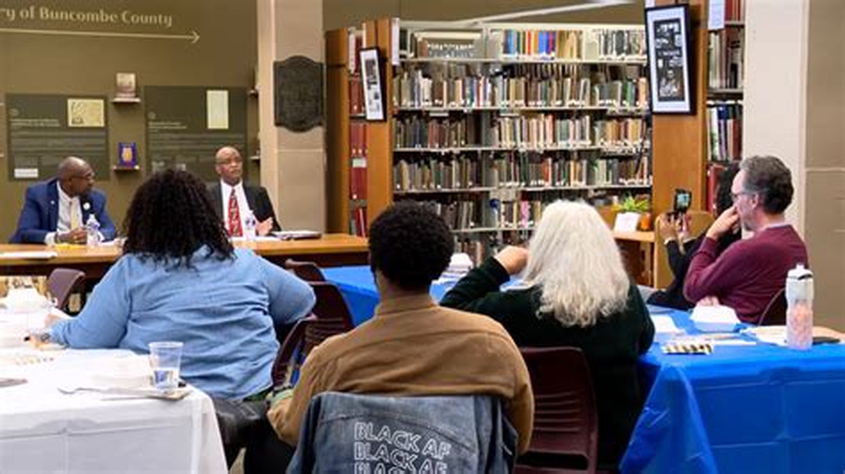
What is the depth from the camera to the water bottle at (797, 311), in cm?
396.9
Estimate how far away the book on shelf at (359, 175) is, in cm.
1132.0
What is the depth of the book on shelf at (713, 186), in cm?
811.7
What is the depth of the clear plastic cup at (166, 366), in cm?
318.8
